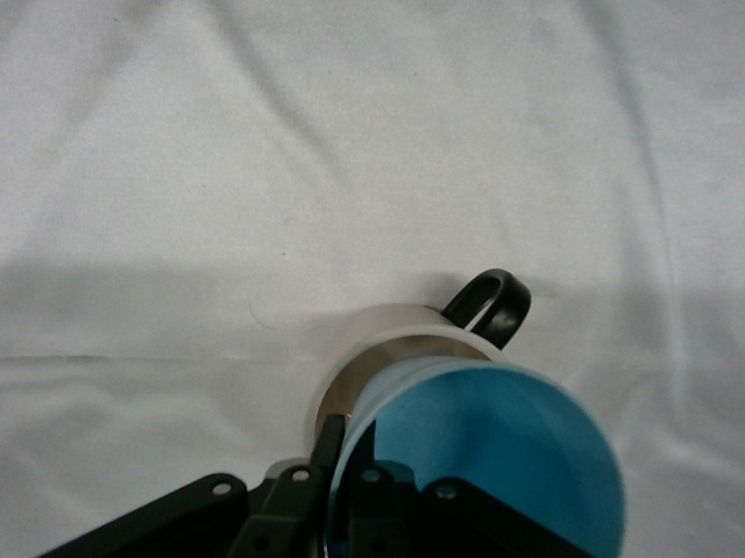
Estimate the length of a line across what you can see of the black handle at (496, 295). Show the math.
Actual span ≈ 3.4 cm
Edge pixels: (472, 332), (512, 274)
Apparent span = sqrt((512 - 472)^2 + (332 - 274)^2) = 70 px
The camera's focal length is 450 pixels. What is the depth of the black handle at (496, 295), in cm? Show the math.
Depth = focal length * actual span / apparent span = 450 * 3.4 / 70 = 21.9 cm
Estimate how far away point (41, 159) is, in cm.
24.6
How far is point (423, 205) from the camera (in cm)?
25.7
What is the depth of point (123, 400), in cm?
26.2
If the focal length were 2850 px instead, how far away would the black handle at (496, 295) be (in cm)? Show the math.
Depth = focal length * actual span / apparent span = 2850 * 3.4 / 70 = 138.4 cm
